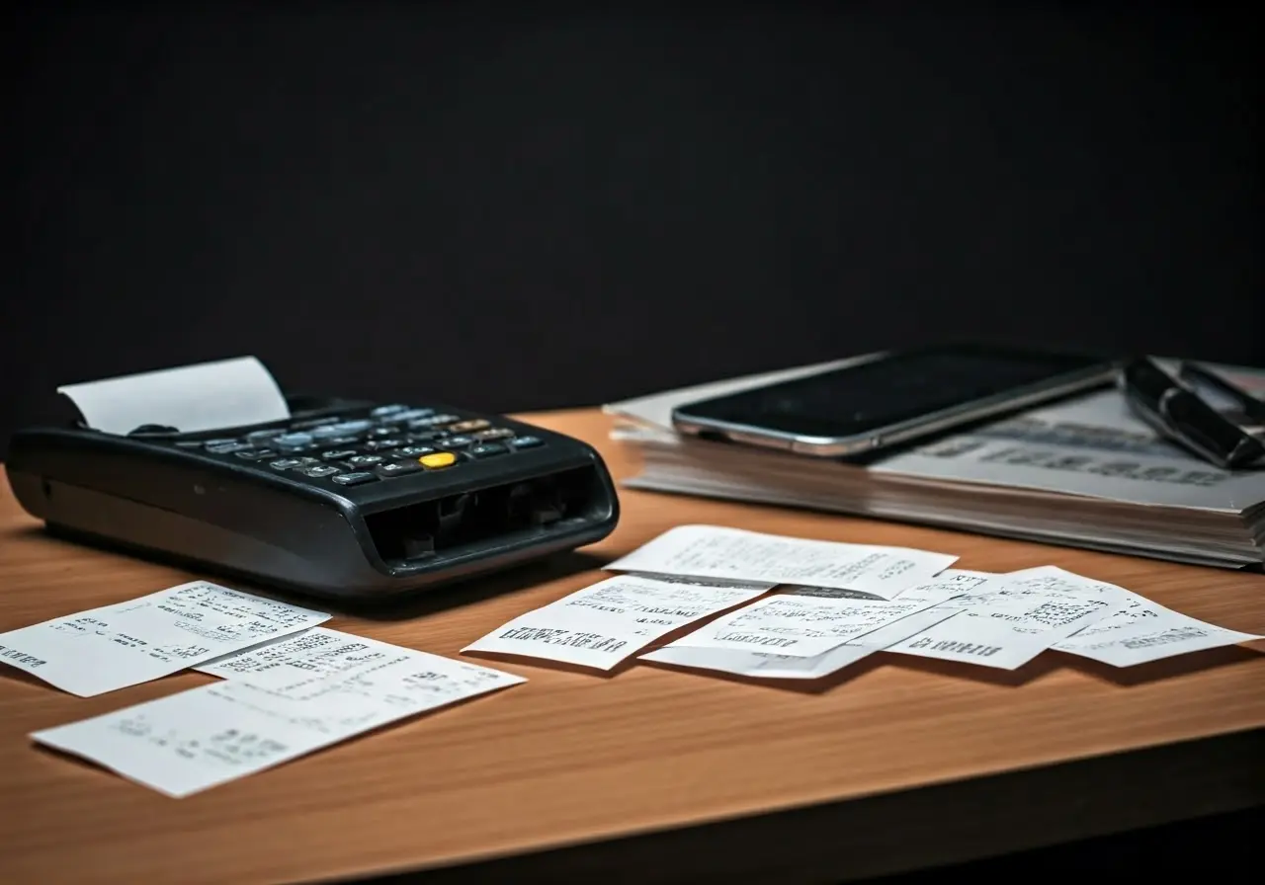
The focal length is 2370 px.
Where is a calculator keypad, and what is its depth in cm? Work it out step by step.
Location: (371, 443)
Endpoints: (176, 443), (541, 439)
Size in the image = sqrt((541 - 176)^2 + (443 - 439)^2) = 365 px
Actual size ≈ 9.9 cm
Distance = focal length * actual size / size in the image = 2370 * 9.9 / 365 = 64.3 cm
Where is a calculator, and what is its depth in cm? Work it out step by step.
Location: (325, 493)
Endpoints: (12, 483), (614, 498)
Size in the image = sqrt((614 - 12)^2 + (498 - 483)^2) = 602 px
Actual size ≈ 16.1 cm
Distance = focal length * actual size / size in the image = 2370 * 16.1 / 602 = 63.4 cm
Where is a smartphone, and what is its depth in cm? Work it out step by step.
Location: (892, 397)
Endpoints: (676, 428), (1116, 363)
Size in the image = sqrt((1116 - 676)^2 + (428 - 363)^2) = 445 px
Actual size ≈ 14.2 cm
Distance = focal length * actual size / size in the image = 2370 * 14.2 / 445 = 75.6 cm
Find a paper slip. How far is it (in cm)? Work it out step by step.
Location: (263, 719)
Endpoints: (40, 743), (522, 678)
Size in the image = sqrt((522 - 40)^2 + (743 - 678)^2) = 486 px
Actual size ≈ 10.8 cm
Distance = focal length * actual size / size in the image = 2370 * 10.8 / 486 = 52.7 cm
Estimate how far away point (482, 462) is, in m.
0.63
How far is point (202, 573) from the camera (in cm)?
64.0
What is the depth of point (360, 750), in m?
0.52
